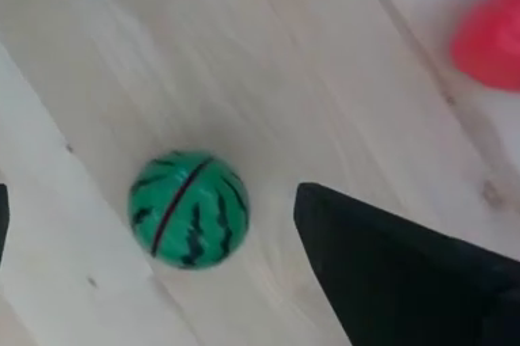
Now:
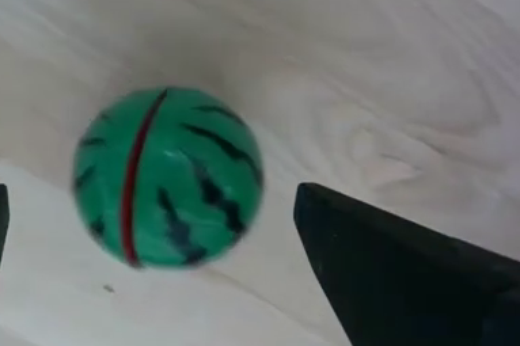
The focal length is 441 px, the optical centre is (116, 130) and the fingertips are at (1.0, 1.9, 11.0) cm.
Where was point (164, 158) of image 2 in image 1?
[200, 193]
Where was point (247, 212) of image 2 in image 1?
[234, 242]
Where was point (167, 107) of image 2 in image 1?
[214, 165]
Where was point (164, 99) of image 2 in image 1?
[212, 161]
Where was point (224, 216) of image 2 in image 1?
[223, 236]
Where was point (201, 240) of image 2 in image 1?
[205, 244]
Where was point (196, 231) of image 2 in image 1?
[204, 238]
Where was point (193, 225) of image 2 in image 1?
[204, 233]
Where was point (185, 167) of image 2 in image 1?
[212, 201]
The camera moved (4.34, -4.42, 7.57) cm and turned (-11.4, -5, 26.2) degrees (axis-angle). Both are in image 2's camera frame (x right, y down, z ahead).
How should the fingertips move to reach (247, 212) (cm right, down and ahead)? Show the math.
Match in image 1: (234, 242)
Lens distortion: small
With the camera's turn undone = (234, 242) rotated by (11.4, 5, -26.2) degrees = (291, 84)
Parallax in y = 84 - 212 = -128 px
Pixels from centre = 84 - 130 = -46 px
Depth = (focal length * move down - pixels from centre * move ahead) / parallax = (441 * (-4.42) - (-46) * 7.57) / (-128) = (-1949.22 - (-348.22)) / (-128) = -1601 / (-128) = 12.5 cm
Right of the camera = (x - centre x) * depth / focal length = (247 - 116) * 12.5 / 441 = 3.7 cm
Down from the camera = (y - centre y) * depth / focal length = (212 - 130) * 12.5 / 441 = 2.3 cm
Offset = (right, down, depth) - fingertips = (3.7, 2.3, 12.5) - (1.0, 1.9, 11.0) = (2.7, 0.4, 1.5) cm
Between the fingers? maybe
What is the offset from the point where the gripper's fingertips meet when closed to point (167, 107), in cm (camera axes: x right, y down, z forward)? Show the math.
Match in image 1: (214, 165)
Lens distortion: small
With the camera's turn undone = (214, 165) rotated by (11.4, 5, -26.2) degrees = (241, 22)
Parallax in y = 22 - 107 = -85 px
Pixels from centre = 22 - 130 = -108 px
Depth = (focal length * move down - pixels from centre * move ahead) / parallax = (441 * (-4.42) - (-108) * 7.57) / (-85) = (-1949.22 - (-817.56)) / (-85) = -1131.66 / (-85) = 13.3 cm
Right of the camera = (x - centre x) * depth / focal length = (167 - 116) * 13.3 / 441 = 1.5 cm
Down from the camera = (y - centre y) * depth / focal length = (107 - 130) * 13.3 / 441 = -0.7 cm
Offset = (right, down, depth) - fingertips = (1.5, -0.7, 13.3) - (1.0, 1.9, 11.0) = (0.5, -2.6, 2.3) cm
Between the fingers? no
